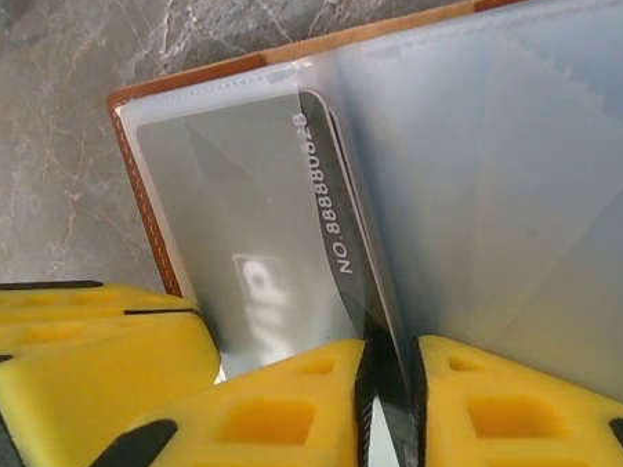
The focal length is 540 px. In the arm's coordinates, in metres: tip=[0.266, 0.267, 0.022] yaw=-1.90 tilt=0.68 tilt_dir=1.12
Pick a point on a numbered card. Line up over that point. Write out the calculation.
Numbered card: pixel (337, 217)
Spot straight below the gripper: (393, 360)
Gap right in the picture ≈ -0.009 m
Gap up in the picture ≈ 0.026 m
Picture right, in the arm's axes = (cos(yaw), sin(yaw)) = (cos(-1.90), sin(-1.90)) = (-0.323, -0.946)
Picture up, in the arm's axes = (-sin(yaw), cos(yaw)) = (0.946, -0.323)
Move = gap right × picture right + gap up × picture up = -0.009 × (-0.323, -0.946) + 0.026 × (0.946, -0.323) = (0.028, 0.000) m
New position = tip + move = (0.266, 0.267) + (0.028, 0.000) = (0.294, 0.267) m
Distance to move = √(0.028² + 0.000²) = 0.028 m
Lined up to begin with (within 0.02 m)? 0.028 ≥ 0.02, so no
